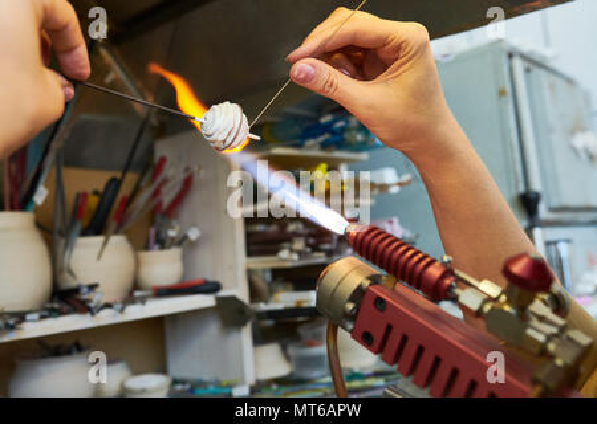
Is the white molten glass bead at <224, 126>'s width under 5cm? Return a boolean. Answer: True
Can you tell how far the blowtorch at <445, 334> is from the camera in centimeters? No need to be exact. Answer: 38cm.
Tell me the distance from the viewpoint to the white molten glass bead at <224, 126>. (Unit: centimeters) No need to be exact. Answer: 41cm.
Now find how far the blowtorch at <445, 334> is from the hand tool at <150, 104>. (Unit: centimeters) No need to be exact. Answer: 25cm.
